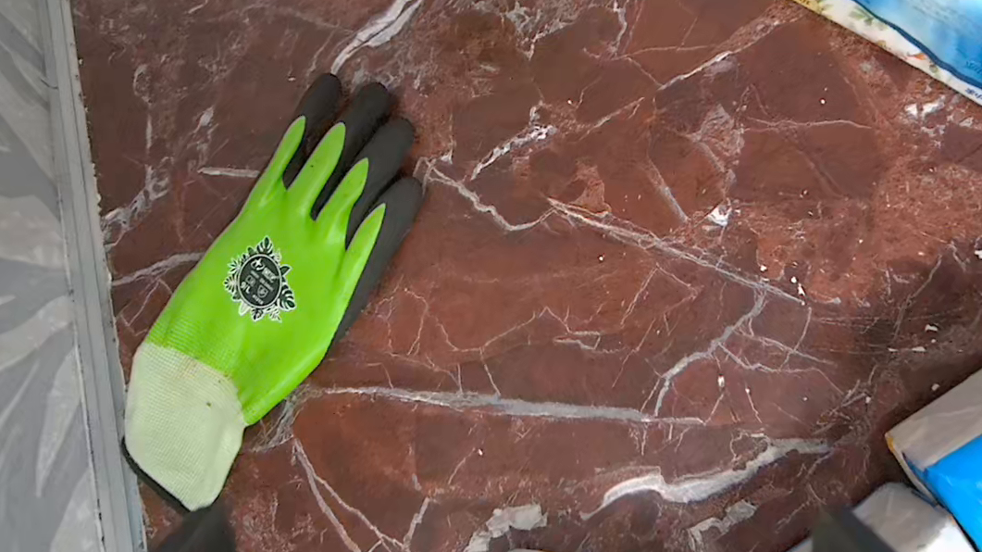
If a left-to-right scan line sweeps across the photo, does it pass the gripper after or before the green glove?
after

If you cut the picture in two and binned the half without the green glove, which half, left or right, did you bin?
right

